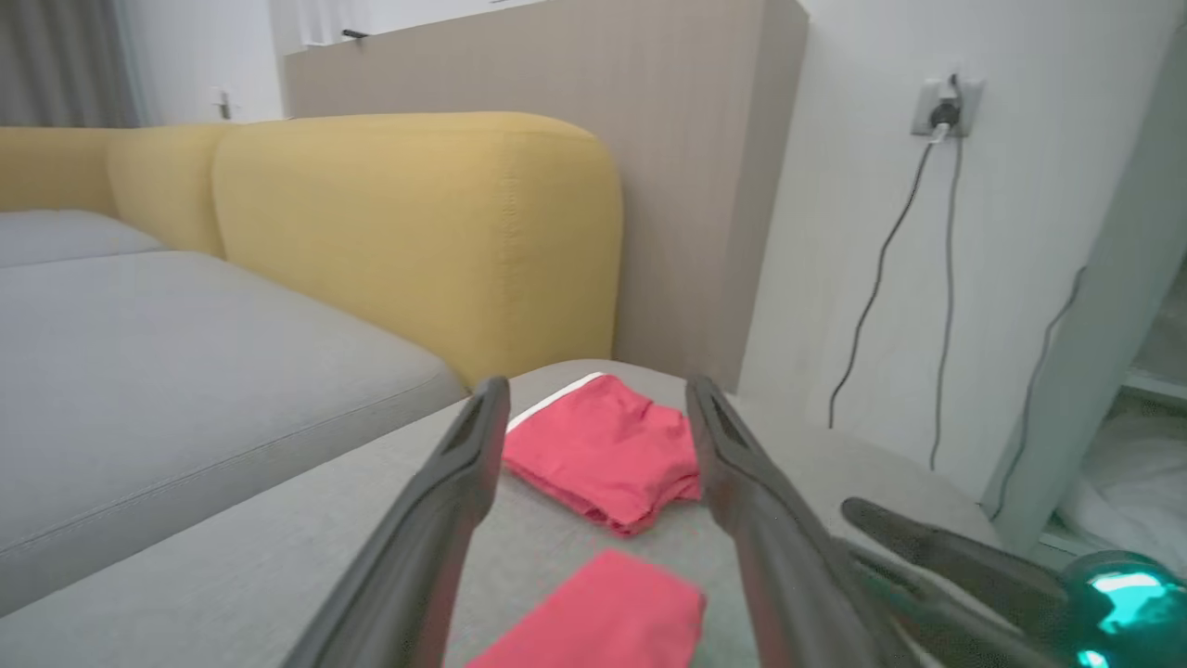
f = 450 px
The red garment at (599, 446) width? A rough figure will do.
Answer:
Roughly 15 cm
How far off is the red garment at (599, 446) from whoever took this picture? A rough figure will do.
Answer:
Roughly 33 cm
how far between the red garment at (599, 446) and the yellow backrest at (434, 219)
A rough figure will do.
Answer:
Roughly 48 cm
